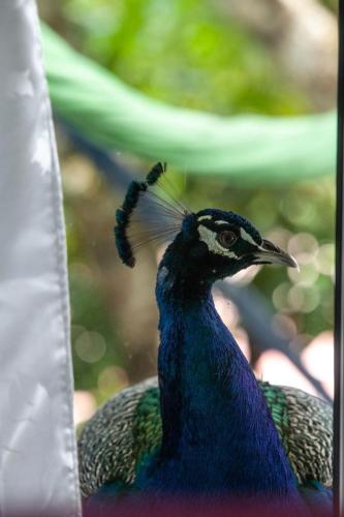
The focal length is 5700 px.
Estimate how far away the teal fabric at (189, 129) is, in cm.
432.9
